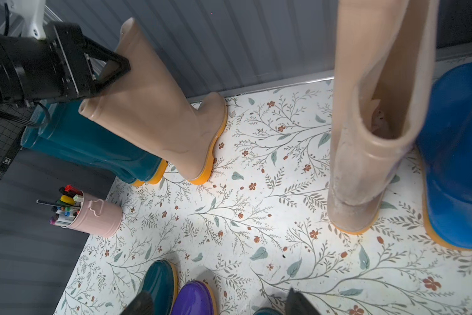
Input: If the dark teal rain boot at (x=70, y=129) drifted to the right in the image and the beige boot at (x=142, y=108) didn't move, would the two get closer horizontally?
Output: yes
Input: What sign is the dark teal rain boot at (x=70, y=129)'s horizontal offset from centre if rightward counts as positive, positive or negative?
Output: negative
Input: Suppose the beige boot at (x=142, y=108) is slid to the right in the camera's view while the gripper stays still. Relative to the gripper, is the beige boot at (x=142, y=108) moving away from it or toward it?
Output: toward it
